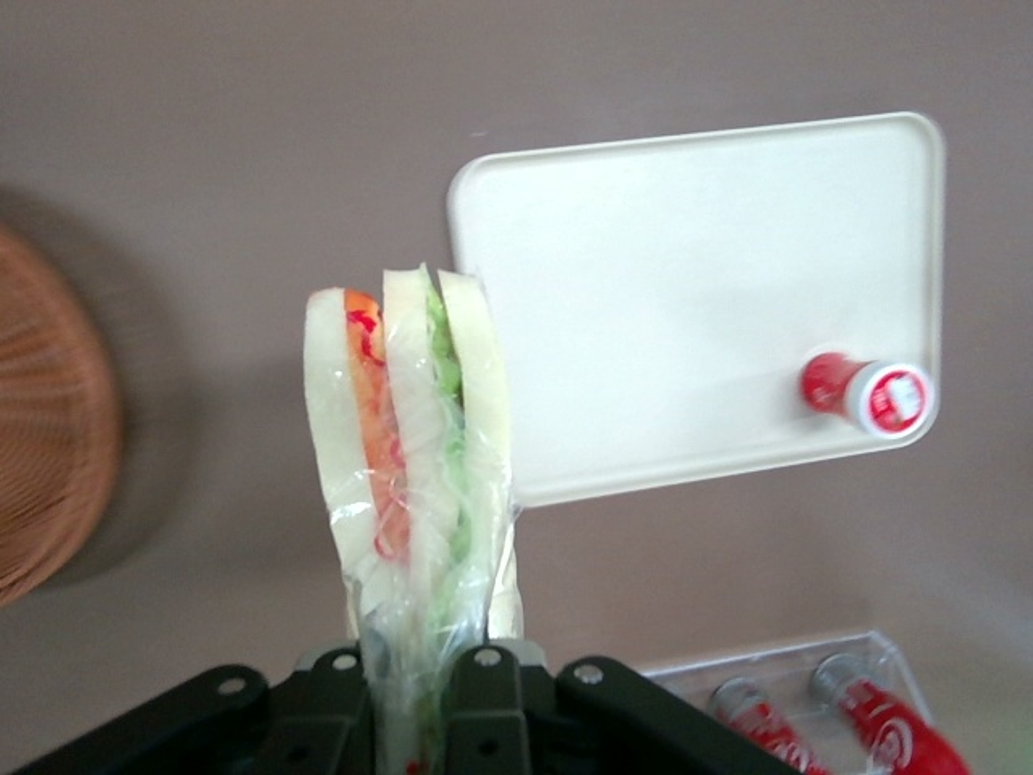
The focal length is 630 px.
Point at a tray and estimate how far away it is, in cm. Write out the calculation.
Pixel: (677, 289)
Opposite edges: (690, 134), (733, 474)
Size in pixels = √((733 - 690)² + (474 - 134)²) = 343 px
Physical size ≈ 27.0 cm
Depth = focal length · physical size / size in pixels = 630 · 27.0 / 343 = 49.6 cm
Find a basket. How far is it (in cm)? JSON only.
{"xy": [49, 436], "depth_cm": 43.7}
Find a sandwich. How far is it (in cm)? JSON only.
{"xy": [414, 467], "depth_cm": 14.0}
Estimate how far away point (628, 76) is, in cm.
45.3
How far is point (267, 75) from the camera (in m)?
0.426
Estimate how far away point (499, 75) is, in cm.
44.3
